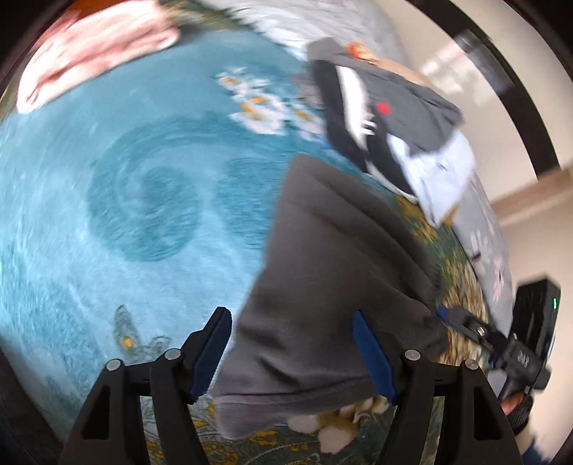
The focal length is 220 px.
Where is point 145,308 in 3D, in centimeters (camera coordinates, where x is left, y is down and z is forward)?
(11.2, 4.6, 14.2)

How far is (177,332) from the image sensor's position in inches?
5.85

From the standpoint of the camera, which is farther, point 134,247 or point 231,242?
point 231,242

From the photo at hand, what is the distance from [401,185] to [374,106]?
0.447ft

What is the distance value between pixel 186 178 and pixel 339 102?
9.59 inches

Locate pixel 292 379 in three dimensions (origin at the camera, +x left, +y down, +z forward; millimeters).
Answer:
(-2, 92, 137)

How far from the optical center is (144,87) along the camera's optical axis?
0.193 m

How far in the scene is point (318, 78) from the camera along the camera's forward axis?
0.855ft

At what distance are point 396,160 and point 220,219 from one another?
0.895 ft

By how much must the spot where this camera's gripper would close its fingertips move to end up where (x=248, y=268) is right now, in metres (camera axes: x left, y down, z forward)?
(0.036, -0.018, 0.066)

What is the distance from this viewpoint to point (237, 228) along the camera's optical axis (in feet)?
0.665

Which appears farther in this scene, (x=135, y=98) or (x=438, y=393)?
(x=135, y=98)

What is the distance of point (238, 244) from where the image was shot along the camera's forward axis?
0.650 ft

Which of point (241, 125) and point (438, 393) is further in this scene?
point (241, 125)

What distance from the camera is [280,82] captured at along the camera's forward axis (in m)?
0.314

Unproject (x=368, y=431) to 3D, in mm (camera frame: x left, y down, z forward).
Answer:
(-100, 227, 192)

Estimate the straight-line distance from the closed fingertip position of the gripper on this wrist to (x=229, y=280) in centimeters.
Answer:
7.5

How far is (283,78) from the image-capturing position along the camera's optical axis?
1.064ft

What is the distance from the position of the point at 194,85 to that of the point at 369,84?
267mm

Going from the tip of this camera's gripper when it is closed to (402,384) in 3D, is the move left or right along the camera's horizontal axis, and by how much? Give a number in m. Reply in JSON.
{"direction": "right", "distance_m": 0.040}

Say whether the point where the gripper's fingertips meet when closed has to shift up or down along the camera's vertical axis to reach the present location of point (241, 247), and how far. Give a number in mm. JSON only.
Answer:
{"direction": "up", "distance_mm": 37}

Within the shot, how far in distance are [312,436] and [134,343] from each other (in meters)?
0.192

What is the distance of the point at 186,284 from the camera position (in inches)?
6.52

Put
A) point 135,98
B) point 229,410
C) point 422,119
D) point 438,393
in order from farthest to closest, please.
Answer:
1. point 422,119
2. point 135,98
3. point 229,410
4. point 438,393

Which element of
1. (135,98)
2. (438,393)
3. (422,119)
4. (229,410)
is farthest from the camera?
(422,119)

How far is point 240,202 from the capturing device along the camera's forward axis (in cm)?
21.3

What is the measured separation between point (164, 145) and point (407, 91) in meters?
0.386
